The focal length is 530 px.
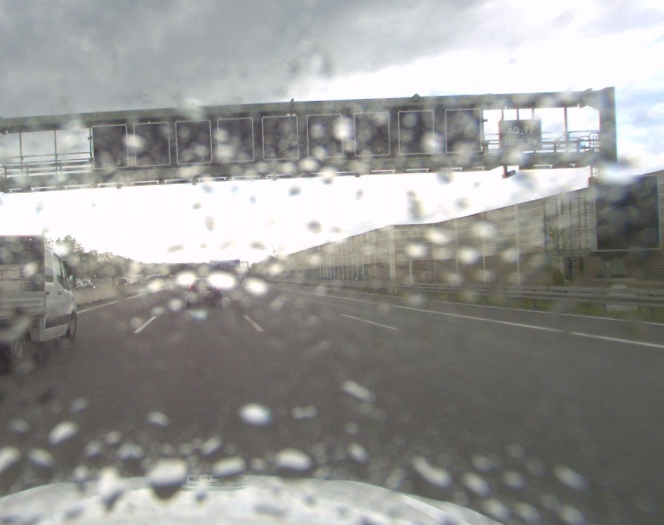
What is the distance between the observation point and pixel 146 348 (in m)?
10.6

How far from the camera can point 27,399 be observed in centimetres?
589

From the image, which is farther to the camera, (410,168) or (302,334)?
(410,168)

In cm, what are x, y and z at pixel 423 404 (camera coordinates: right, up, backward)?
(97, -162, -662)

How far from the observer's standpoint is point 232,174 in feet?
71.8

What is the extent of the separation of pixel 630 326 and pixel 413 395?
471 inches

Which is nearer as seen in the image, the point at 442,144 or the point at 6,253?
the point at 6,253

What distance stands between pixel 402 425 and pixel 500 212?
3503 cm

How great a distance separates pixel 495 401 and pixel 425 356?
3548 millimetres

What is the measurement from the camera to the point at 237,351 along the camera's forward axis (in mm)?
10560

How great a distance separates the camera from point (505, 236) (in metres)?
38.5

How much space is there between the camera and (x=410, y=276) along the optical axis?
47.9 meters

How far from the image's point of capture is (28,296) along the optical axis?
8.23 m

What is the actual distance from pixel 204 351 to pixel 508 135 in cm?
1878

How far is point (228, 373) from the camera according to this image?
7939 millimetres

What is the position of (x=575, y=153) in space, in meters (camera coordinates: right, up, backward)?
(9.44, 4.40, -25.37)

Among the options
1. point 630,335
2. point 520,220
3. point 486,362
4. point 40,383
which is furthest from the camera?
point 520,220

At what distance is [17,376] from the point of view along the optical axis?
728 cm

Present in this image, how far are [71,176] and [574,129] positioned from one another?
2118 cm

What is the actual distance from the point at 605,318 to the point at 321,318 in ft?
28.0

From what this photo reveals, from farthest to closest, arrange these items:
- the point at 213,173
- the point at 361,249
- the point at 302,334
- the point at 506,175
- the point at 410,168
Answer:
1. the point at 361,249
2. the point at 506,175
3. the point at 410,168
4. the point at 213,173
5. the point at 302,334

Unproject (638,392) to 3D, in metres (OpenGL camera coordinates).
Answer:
(3.58, -1.59, -7.74)

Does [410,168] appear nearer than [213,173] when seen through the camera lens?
No
